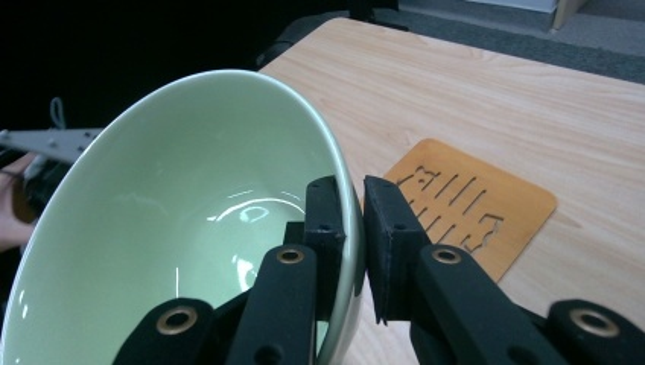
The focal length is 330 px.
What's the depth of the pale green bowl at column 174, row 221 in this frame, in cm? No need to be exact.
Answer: The depth is 18 centimetres.
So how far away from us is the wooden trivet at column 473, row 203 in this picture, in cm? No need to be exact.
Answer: Roughly 30 centimetres from the viewpoint.
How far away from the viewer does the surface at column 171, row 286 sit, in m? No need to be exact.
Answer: Approximately 0.17 metres.
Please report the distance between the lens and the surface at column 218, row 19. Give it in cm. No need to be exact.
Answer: The surface at column 218, row 19 sits about 117 centimetres away.
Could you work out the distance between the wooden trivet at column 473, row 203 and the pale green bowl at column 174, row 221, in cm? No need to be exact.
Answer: Best guess: 25 centimetres.
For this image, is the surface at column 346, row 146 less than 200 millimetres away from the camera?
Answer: No.
